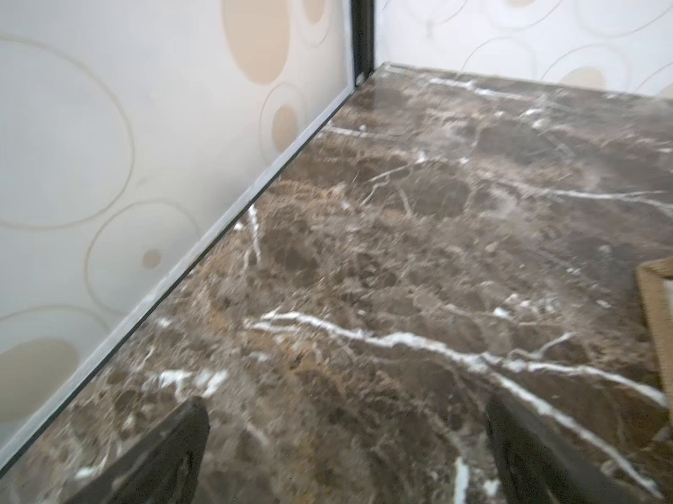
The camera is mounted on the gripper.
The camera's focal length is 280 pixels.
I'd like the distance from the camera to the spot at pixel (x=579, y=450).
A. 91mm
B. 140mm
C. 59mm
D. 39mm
B
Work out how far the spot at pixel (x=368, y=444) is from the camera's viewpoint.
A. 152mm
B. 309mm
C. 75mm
A
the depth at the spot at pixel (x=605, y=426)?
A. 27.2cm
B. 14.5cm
B
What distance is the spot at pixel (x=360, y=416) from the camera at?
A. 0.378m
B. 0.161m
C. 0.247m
B
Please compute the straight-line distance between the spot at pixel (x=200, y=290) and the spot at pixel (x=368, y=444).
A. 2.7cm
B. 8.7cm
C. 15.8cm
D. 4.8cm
C
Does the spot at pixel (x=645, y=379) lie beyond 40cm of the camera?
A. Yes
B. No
B
